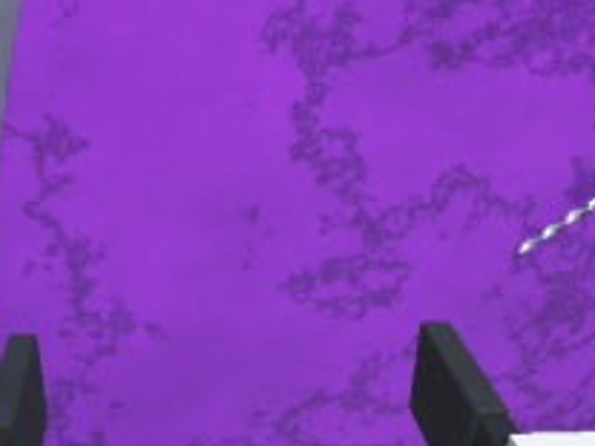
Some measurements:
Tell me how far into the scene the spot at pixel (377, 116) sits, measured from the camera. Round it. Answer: Roughly 25 centimeters.
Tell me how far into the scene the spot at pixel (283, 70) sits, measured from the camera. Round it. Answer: Roughly 22 centimeters.
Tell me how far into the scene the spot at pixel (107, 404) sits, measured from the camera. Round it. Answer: Roughly 28 centimeters.
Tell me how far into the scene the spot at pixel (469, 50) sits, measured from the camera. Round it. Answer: Roughly 24 centimeters.
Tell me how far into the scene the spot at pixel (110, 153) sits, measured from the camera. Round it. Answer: Roughly 22 centimeters.
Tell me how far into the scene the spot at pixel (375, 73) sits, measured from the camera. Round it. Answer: Roughly 24 centimeters.
